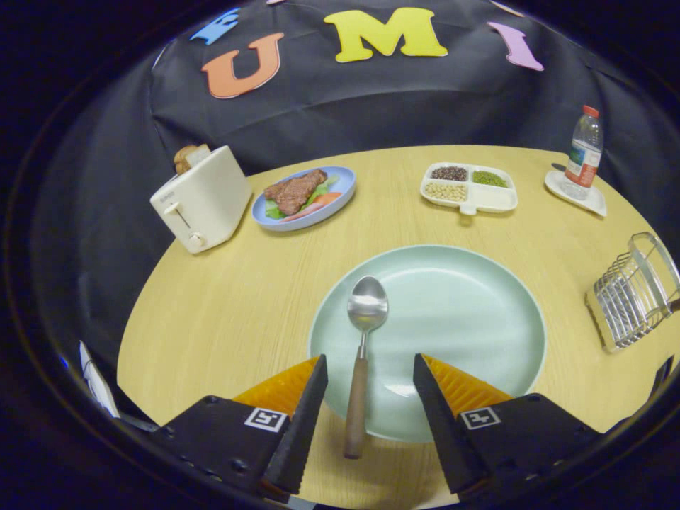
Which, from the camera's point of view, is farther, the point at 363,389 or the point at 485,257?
the point at 485,257

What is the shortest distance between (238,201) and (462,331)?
451 millimetres

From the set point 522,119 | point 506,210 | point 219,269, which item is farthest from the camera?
point 522,119

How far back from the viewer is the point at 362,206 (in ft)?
1.174

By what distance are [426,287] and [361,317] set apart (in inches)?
2.82

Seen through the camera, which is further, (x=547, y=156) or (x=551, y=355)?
(x=547, y=156)

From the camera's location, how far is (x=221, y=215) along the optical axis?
35.6 centimetres

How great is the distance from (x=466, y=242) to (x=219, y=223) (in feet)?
1.259

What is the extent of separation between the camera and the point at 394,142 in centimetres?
64.4

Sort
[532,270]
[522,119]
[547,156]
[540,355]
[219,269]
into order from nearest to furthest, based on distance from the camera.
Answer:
[540,355] < [532,270] < [219,269] < [547,156] < [522,119]

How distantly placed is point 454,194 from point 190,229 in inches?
17.27

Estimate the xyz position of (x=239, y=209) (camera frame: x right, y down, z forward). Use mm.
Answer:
(-206, -104, 420)

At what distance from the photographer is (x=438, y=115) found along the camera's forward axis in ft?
1.784

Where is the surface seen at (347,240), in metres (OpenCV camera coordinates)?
(0.010, -0.022, 0.304)

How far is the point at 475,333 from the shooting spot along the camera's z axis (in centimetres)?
16.0

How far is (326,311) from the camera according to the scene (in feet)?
0.654

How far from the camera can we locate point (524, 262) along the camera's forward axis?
0.198 meters

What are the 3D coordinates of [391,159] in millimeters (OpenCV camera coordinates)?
(113, -263, 487)

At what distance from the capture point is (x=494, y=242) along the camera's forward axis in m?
0.233

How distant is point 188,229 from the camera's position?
0.333m

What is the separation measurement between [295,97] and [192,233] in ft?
1.920

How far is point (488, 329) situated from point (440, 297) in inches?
2.32

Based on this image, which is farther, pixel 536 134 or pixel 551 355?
pixel 536 134
